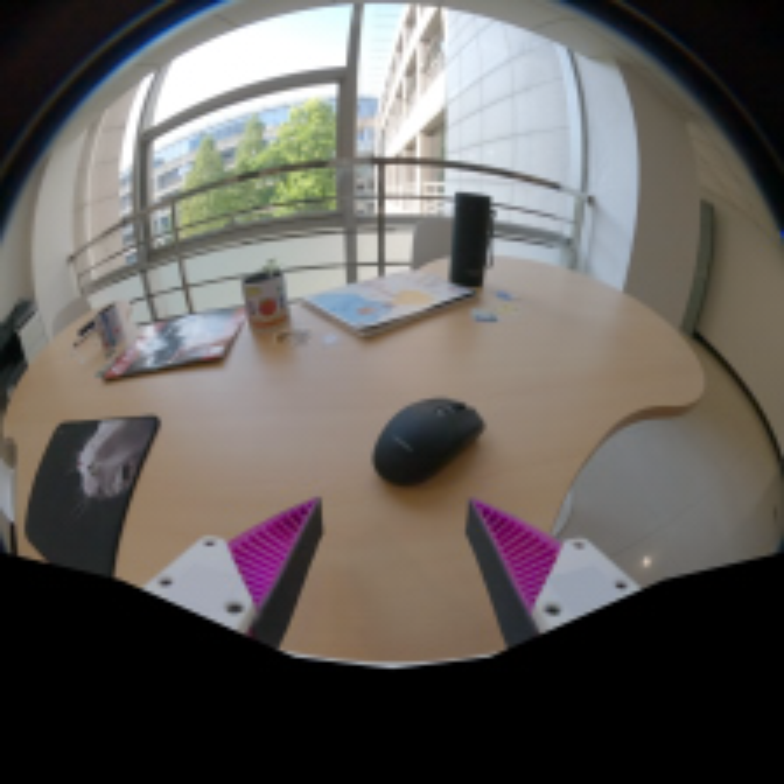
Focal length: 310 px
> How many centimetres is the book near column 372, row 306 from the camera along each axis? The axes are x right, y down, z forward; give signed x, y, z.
(-3.3, -14.1, 49.5)
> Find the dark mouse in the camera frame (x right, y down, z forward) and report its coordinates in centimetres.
(2.3, 3.7, 23.4)
